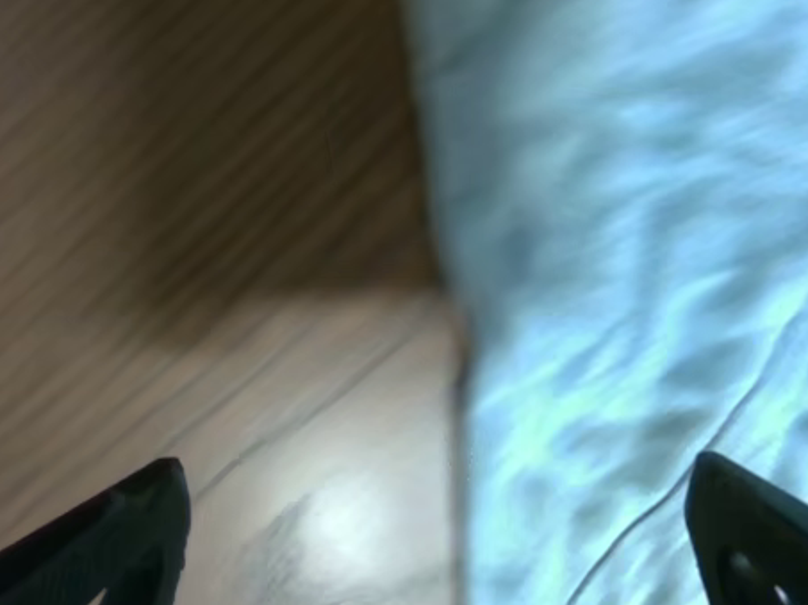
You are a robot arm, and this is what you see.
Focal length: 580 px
you're the gripper. is the cloth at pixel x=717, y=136 less than 0.26 m from your fingertips?
a) No
b) Yes
Answer:
b
